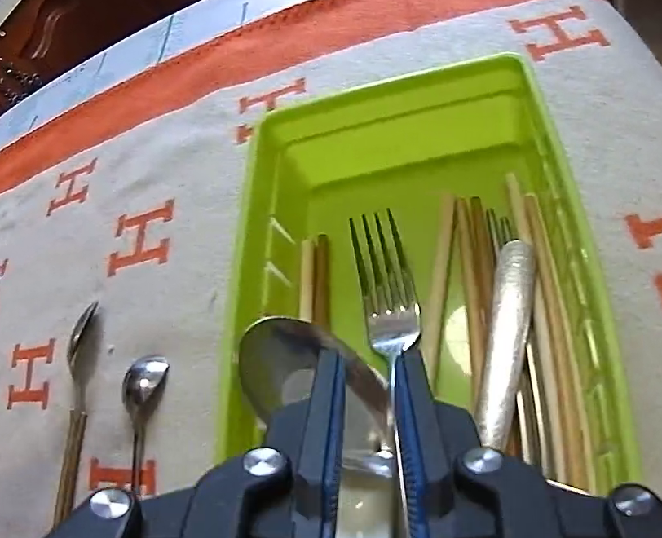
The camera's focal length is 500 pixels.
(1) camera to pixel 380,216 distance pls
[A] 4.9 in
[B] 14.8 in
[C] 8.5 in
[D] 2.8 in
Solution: [C] 8.5 in
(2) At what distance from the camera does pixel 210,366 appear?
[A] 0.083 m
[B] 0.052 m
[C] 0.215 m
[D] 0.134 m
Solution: [C] 0.215 m
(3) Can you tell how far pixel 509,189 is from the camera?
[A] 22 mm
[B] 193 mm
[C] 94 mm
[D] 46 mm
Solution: [B] 193 mm
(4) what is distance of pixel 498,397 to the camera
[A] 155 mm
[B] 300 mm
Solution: [A] 155 mm
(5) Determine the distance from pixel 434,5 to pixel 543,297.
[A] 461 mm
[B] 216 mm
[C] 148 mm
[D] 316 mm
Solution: [B] 216 mm
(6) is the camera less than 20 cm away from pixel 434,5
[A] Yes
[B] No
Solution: [B] No
